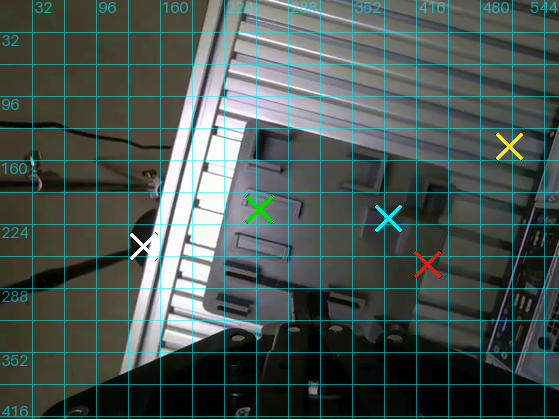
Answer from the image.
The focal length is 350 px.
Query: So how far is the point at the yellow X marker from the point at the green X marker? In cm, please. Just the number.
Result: 26.7
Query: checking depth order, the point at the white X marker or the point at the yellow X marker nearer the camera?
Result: point at the yellow X marker
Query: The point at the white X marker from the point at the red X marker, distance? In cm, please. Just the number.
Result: 99.0
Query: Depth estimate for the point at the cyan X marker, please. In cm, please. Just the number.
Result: 26.3
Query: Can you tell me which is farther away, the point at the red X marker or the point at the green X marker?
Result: point at the green X marker
